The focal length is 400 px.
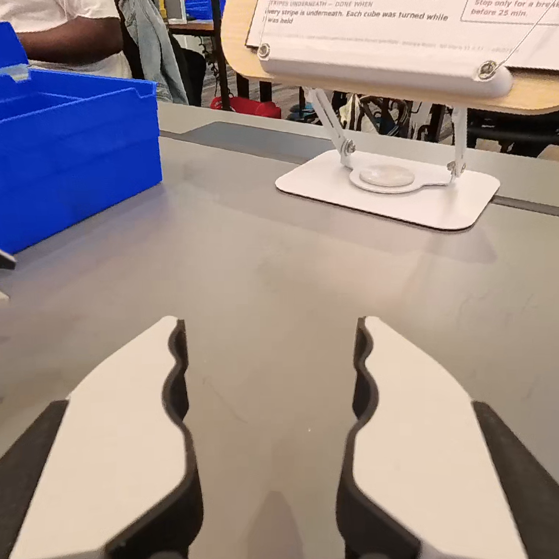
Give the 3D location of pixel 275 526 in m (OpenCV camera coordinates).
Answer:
(-0.002, 0.112, 0.162)

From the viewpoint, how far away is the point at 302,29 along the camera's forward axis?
39.8 cm

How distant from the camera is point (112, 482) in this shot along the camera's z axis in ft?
0.214

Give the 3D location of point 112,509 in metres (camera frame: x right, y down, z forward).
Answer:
(-0.028, 0.039, 0.060)

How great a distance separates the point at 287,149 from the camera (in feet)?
2.053

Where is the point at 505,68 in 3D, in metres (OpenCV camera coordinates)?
(0.157, -0.139, 0.312)

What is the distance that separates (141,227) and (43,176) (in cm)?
9.1

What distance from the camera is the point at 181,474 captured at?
6.7cm

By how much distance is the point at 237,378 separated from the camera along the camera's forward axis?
239mm

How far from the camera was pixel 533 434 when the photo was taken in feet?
0.664

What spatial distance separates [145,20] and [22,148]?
113.0cm

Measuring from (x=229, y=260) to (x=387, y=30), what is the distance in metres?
0.219

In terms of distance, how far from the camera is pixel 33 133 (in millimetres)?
362

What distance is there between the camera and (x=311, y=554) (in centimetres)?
15.2

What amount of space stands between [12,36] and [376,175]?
33.26 inches

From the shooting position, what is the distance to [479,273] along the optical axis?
33.8 cm

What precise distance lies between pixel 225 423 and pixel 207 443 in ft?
0.051
